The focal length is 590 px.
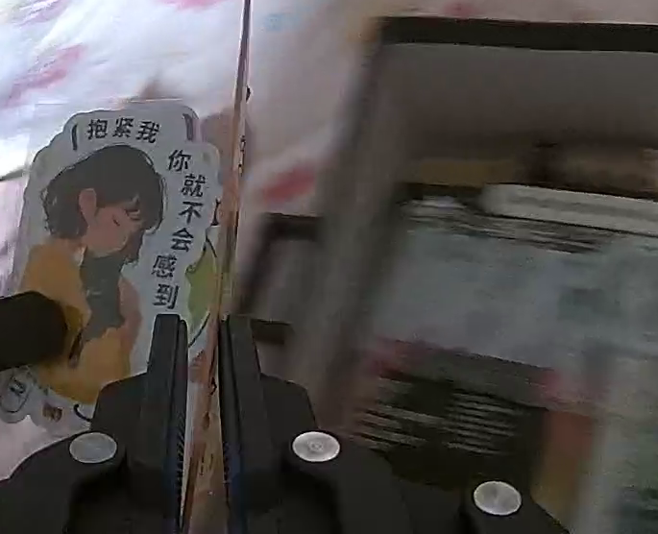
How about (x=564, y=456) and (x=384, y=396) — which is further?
(x=384, y=396)

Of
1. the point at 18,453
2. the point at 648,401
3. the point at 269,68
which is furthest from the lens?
the point at 269,68

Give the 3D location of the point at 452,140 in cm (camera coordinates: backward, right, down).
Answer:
(-30.9, 6.8, -6.5)

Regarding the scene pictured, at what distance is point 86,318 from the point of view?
0.149 meters

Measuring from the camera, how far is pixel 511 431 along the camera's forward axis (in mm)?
219

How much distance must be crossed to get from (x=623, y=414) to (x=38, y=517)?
0.208 m

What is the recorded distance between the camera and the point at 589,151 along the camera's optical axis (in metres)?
0.264

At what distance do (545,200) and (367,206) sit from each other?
8.6 cm

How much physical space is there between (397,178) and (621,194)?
108 mm

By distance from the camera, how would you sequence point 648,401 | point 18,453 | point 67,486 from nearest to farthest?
point 67,486 → point 648,401 → point 18,453

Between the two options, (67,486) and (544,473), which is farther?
(544,473)

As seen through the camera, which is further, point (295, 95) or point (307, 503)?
point (295, 95)

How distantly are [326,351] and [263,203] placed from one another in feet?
0.487

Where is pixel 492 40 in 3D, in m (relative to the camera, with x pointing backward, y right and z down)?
(-0.243, 0.076, -0.096)

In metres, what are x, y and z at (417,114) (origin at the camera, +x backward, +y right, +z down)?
(-0.288, 0.046, -0.074)

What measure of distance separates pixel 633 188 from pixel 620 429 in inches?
4.24

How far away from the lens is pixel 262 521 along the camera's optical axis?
0.075 metres

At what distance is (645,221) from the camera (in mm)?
236

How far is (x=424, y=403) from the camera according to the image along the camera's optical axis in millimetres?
232

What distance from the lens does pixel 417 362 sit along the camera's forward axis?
240mm

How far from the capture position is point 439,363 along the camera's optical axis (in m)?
0.237

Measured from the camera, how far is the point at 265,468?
81 mm

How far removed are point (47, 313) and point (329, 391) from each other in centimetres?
12.2
